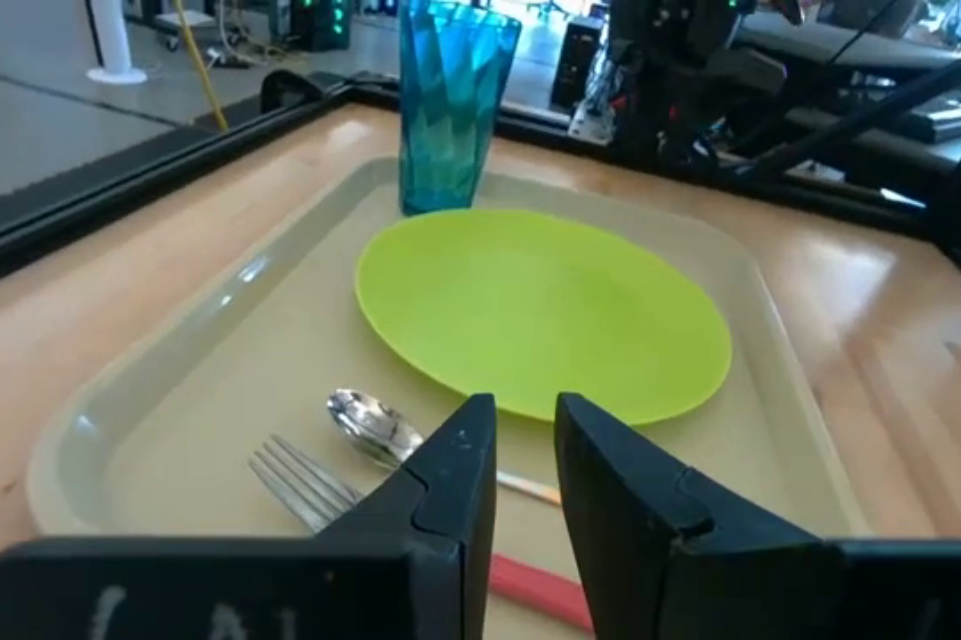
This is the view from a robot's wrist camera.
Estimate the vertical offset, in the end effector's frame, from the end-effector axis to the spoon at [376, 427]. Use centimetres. Go 7.8 centimetres down.
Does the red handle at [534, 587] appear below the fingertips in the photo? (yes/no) Yes.
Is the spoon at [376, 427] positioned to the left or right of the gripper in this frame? It's left for the spoon at [376, 427].
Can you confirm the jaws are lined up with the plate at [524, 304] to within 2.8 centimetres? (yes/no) No.
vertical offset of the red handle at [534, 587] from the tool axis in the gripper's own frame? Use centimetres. Go 11.2 centimetres down.
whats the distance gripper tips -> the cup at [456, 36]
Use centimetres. About 36.5 centimetres from the cup at [456, 36].
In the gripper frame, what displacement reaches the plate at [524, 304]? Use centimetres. Move 2.2 centimetres right, 6.5 centimetres down and 27.6 centimetres forward.
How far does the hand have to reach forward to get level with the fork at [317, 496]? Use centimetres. 10.3 centimetres along the approach axis.
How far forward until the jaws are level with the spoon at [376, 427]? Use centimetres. Roughly 13.4 centimetres.
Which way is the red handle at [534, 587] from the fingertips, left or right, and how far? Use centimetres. Estimate: 1.2 centimetres right.
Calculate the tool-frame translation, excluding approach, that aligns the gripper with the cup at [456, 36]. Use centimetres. The alignment correction needed for the cup at [456, 36] in the gripper frame is 2.4 centimetres left and 10.9 centimetres up.
